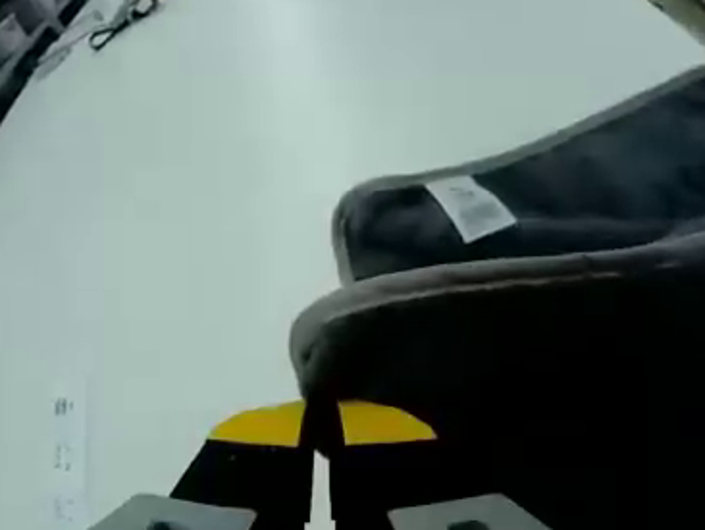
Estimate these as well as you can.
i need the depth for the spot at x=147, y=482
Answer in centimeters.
It's 20.5 centimeters away.

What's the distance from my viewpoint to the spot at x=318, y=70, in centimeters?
The spot at x=318, y=70 sits about 33.4 centimeters away.

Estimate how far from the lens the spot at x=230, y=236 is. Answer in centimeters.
It's roughly 27.4 centimeters from the lens.

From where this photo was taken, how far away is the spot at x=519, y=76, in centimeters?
That's 26.2 centimeters.

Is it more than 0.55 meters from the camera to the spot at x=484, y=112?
No.

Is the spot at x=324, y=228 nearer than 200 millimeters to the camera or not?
No.

